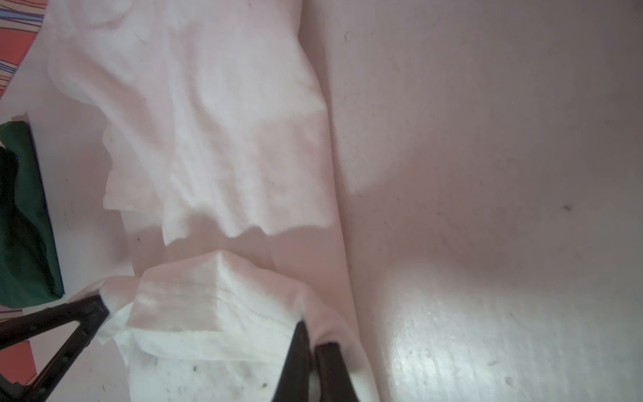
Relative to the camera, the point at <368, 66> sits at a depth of 110 millimeters.
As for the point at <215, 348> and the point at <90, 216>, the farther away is the point at <90, 216>.
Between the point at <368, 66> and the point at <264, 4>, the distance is 56 millimeters.
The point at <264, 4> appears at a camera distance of 110 millimeters.
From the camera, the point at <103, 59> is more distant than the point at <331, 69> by 54 millimeters.
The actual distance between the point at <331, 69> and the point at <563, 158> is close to 96 millimeters.
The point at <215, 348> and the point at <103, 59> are 208 millimeters apart.
